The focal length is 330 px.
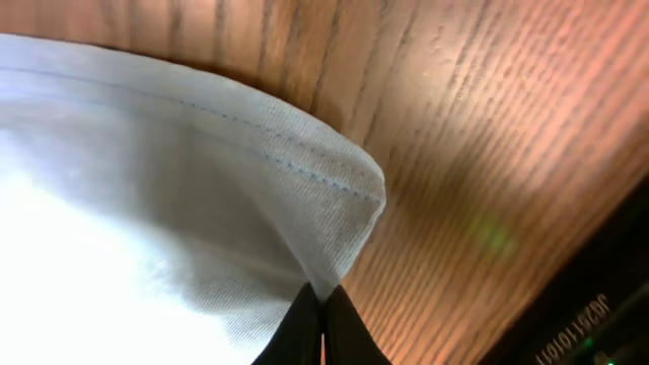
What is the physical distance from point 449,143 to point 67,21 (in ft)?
0.386

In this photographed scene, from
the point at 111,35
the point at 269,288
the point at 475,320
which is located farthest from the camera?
the point at 475,320

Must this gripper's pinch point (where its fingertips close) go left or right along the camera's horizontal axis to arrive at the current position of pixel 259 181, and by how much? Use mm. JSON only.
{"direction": "left", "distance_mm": 20}

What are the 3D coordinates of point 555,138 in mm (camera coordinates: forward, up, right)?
(118, 16, 85)

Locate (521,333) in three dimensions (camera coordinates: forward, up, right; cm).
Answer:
(14.6, -6.8, 9.0)

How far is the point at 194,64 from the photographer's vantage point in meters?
0.092

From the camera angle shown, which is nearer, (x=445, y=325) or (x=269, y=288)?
(x=269, y=288)

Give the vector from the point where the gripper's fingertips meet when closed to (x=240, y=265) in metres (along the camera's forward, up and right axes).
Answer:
(0.025, 0.004, -0.029)

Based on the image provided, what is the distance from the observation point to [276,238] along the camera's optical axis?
0.378 feet

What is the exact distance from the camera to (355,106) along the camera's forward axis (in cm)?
10.4

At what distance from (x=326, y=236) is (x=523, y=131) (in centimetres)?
7.9

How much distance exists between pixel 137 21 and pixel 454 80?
93 mm

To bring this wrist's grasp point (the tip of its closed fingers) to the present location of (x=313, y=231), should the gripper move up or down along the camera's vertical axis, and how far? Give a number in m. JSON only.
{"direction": "up", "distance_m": 0.018}

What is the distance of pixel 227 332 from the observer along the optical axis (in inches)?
5.08

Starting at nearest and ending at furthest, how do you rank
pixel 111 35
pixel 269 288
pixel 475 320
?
pixel 111 35
pixel 269 288
pixel 475 320

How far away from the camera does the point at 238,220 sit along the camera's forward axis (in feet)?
0.374

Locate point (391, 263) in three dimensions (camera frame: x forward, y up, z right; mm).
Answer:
(139, -35, 30)

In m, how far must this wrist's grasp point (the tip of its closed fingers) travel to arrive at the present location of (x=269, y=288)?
0.033

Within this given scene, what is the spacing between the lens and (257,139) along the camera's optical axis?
0.330 ft

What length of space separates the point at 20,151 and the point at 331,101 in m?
0.094

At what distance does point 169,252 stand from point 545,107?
0.141 meters

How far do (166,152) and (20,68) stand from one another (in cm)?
4.1

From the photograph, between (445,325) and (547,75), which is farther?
(445,325)

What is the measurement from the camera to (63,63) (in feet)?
0.286

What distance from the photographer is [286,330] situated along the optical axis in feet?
0.214

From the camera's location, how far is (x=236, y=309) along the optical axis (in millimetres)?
124

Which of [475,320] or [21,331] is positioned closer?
[21,331]
